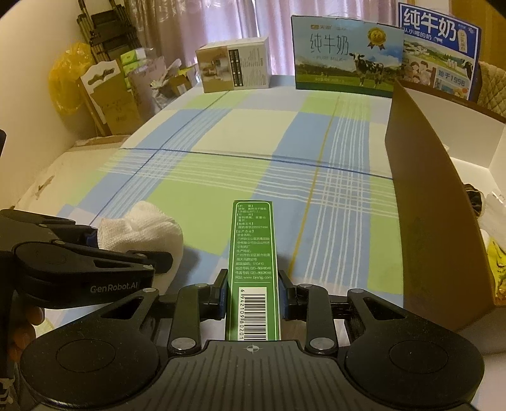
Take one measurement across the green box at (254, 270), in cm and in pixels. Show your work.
True size ≈ 2.7 cm
Opposite edges: (228, 270), (277, 270)
Apparent size = 277 − 228 = 49 px
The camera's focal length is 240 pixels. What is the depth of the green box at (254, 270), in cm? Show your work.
Depth = focal length × true size ÷ apparent size = 240 × 2.7 ÷ 49 = 13.2 cm
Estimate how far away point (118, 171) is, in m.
0.381
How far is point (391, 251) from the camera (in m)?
0.214
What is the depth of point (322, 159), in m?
0.328
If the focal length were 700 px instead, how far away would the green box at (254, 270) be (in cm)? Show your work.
Depth = focal length × true size ÷ apparent size = 700 × 2.7 ÷ 49 = 38.6 cm
